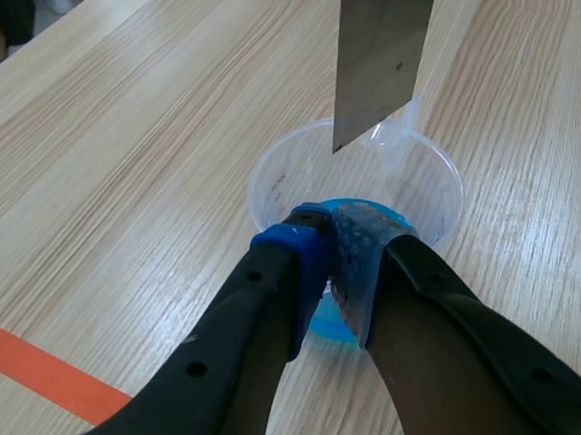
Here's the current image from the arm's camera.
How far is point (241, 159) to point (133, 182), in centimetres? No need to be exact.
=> 8 cm
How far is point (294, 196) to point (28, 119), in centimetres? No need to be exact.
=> 29 cm
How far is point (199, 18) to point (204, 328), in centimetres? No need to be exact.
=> 49 cm
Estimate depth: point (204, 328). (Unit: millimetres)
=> 73 mm
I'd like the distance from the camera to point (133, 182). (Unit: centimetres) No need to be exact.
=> 35 cm
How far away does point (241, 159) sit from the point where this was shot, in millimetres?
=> 357 mm
